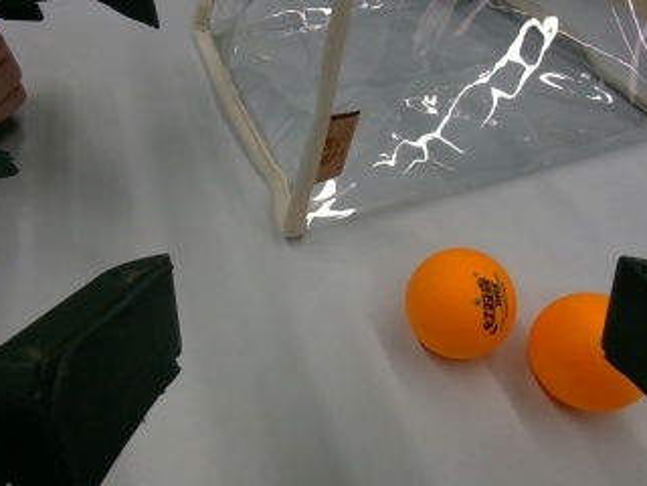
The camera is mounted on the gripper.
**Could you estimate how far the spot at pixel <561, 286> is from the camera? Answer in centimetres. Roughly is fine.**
About 19 centimetres

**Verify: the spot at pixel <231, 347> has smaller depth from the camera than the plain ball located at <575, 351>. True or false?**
False

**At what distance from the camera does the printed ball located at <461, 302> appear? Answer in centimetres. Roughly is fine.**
About 14 centimetres

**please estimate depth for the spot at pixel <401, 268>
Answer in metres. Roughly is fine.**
About 0.19 metres

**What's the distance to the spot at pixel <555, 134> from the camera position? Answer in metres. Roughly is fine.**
About 0.25 metres

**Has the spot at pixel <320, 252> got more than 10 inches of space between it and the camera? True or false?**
False

